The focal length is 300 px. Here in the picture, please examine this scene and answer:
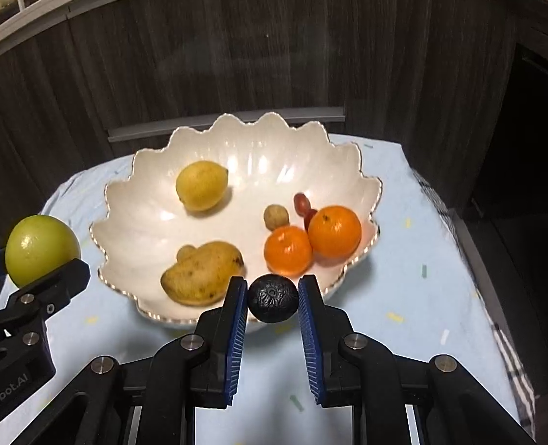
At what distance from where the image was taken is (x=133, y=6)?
17.01 inches

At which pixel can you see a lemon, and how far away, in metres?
[201, 185], 0.312 metres

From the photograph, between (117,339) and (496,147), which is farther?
(496,147)

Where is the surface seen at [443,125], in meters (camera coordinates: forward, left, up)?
(0.634, -0.420, 0.234)

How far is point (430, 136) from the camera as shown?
65.9 centimetres

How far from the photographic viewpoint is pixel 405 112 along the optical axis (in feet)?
2.020

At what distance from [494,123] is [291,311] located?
75.8 cm

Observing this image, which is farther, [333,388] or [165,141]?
[165,141]

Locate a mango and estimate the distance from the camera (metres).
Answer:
(203, 272), 0.248 metres

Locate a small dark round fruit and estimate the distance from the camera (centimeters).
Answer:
(272, 298), 11.7 centimeters

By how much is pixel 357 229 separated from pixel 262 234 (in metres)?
0.109

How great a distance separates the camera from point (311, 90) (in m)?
0.590

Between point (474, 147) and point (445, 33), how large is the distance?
1.073 feet

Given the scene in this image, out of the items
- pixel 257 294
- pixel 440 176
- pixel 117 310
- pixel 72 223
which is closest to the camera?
pixel 257 294

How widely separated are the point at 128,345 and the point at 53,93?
2.206 ft

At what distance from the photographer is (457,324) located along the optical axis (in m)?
0.222

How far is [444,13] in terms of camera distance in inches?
16.94

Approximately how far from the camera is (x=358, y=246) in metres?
0.247

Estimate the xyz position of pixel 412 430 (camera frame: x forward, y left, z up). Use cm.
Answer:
(14.2, -8.7, -13.3)

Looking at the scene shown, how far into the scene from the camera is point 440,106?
59.5 centimetres

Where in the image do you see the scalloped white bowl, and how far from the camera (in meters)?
(131,182), 0.320 meters
